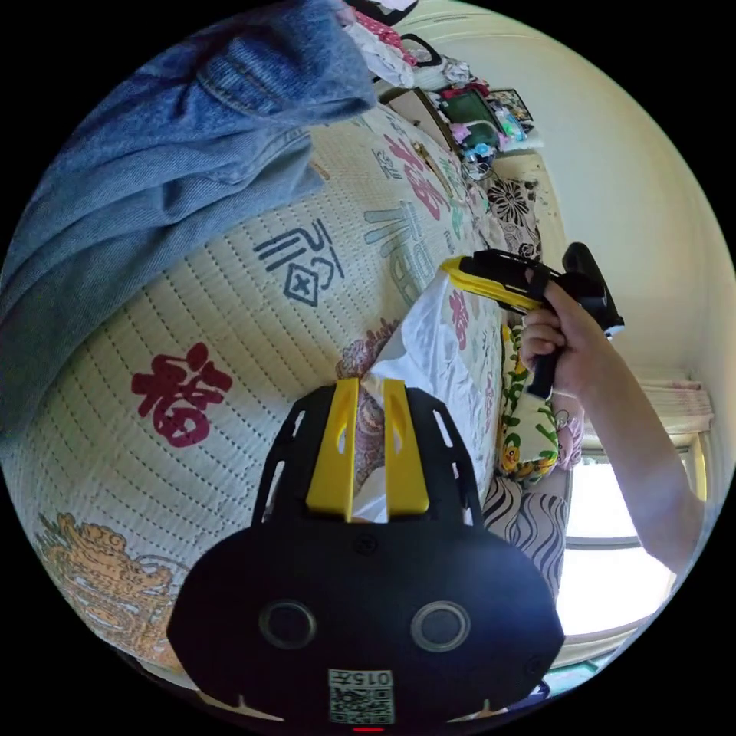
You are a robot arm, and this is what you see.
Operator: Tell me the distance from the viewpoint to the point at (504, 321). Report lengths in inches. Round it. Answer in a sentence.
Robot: The point at (504, 321) is at a depth of 52 inches.
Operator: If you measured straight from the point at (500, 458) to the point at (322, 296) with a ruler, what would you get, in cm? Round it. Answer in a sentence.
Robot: Measured point to point, the point at (500, 458) and the point at (322, 296) are 139 centimeters apart.
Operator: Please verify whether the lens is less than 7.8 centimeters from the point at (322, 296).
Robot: nope
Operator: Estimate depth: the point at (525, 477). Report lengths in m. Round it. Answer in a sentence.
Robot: The point at (525, 477) lies at roughly 1.12 meters from the camera.
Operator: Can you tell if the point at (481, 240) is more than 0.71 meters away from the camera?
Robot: yep
